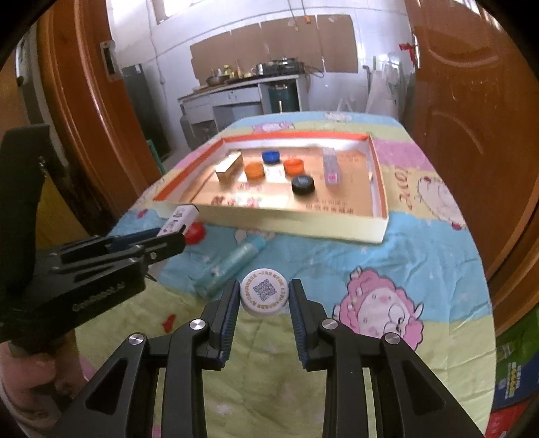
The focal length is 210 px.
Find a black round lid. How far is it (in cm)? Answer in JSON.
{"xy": [302, 183], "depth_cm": 25.5}
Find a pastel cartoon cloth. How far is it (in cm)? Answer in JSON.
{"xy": [418, 285], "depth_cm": 14.4}
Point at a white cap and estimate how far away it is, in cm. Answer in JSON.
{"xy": [264, 289], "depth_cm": 11.8}
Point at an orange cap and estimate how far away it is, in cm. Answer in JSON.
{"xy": [294, 167], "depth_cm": 28.6}
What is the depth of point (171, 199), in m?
0.304
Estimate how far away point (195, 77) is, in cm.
190.4
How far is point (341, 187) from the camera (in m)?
0.255
